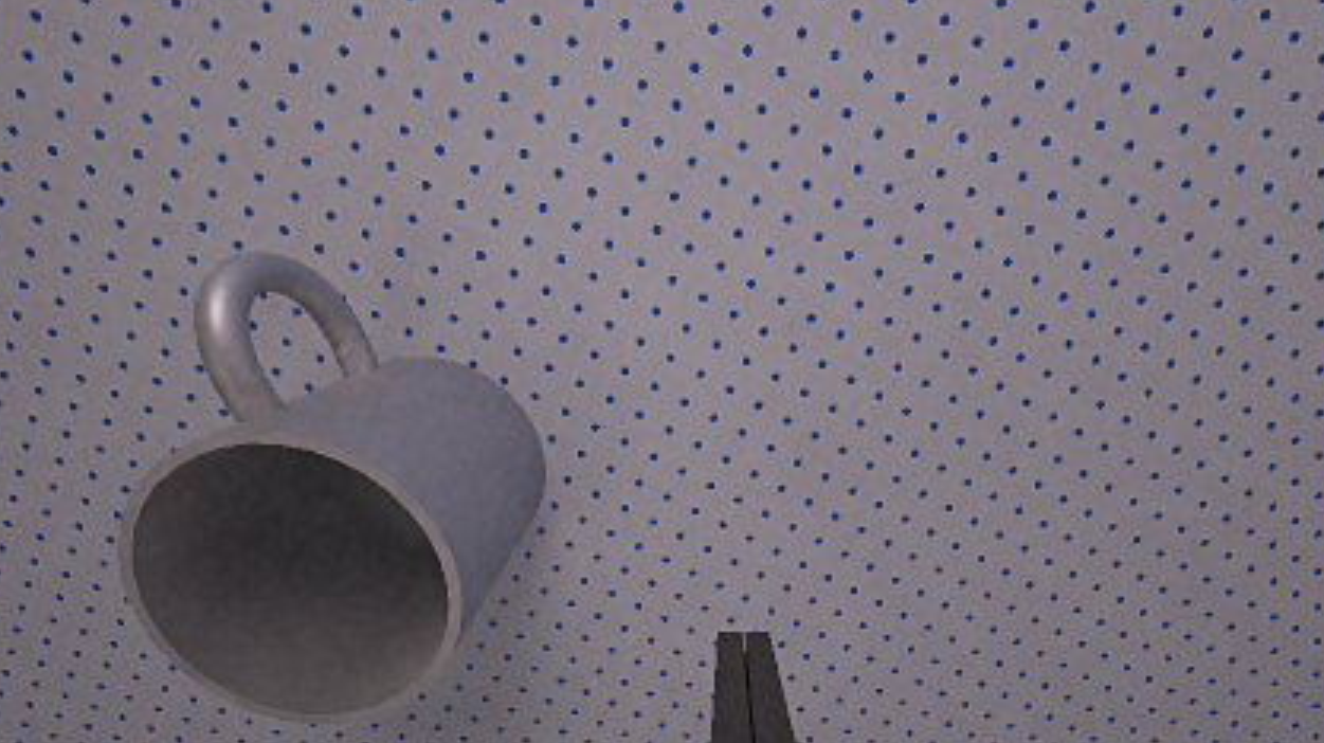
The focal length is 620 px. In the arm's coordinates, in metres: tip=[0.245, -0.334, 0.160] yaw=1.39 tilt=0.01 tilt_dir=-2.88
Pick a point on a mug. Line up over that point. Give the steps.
Mug: pixel (315, 538)
Where the gripper would land: (733, 539)
Error right in the image: about -0.135 m
Error up in the image: about 0.011 m
Image right, in the arm's axes = (cos(yaw), sin(yaw)) = (cos(1.39), sin(1.39)) = (0.180, 0.984)
Image up, in the arm's axes = (-sin(yaw), cos(yaw)) = (-0.984, 0.180)
Move = error right * image right + error up * image up = -0.135 * (0.180, 0.984) + 0.011 * (-0.984, 0.180) = (-0.035, -0.131) m
New position = tip + move = (0.245, -0.334) + (-0.035, -0.131) = (0.210, -0.465) m
Length of the move = sqrt((-0.035)^2 + (-0.131)^2) = 0.136 m
Already lined up (within 0.02 m)? 0.136 >= 0.02, so no
